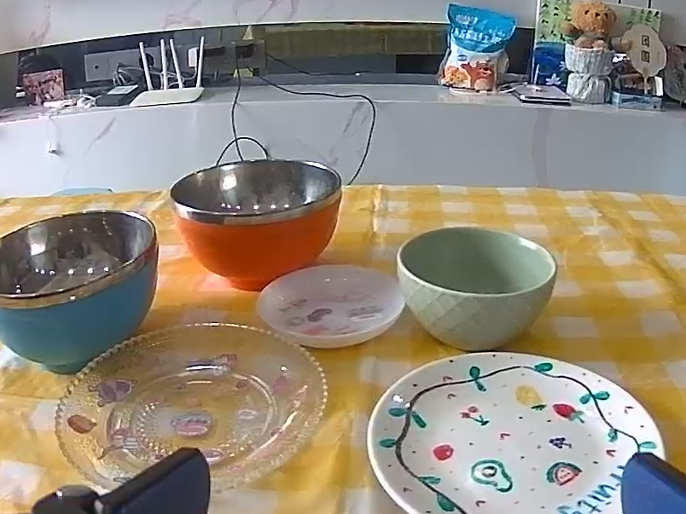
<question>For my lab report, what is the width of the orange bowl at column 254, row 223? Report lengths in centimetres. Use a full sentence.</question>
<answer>The estimated width of the orange bowl at column 254, row 223 is 11.5 centimetres.</answer>
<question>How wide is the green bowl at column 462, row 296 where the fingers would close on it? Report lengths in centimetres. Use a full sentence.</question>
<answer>The physical width of the green bowl at column 462, row 296 comes out to 9.1 centimetres.</answer>
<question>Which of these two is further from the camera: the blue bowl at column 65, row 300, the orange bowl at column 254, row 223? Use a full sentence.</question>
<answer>Between the orange bowl at column 254, row 223 and the blue bowl at column 65, row 300, the one that lies farther from the camera is the orange bowl.</answer>
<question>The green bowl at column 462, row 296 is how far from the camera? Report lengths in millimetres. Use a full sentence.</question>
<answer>In camera coordinates, the green bowl at column 462, row 296 has a depth of 362 millimetres.</answer>
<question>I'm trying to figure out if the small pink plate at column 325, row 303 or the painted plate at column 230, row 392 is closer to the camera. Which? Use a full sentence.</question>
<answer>Of the small pink plate at column 325, row 303 and the painted plate at column 230, row 392, the lower depth value goes to the painted plate.</answer>
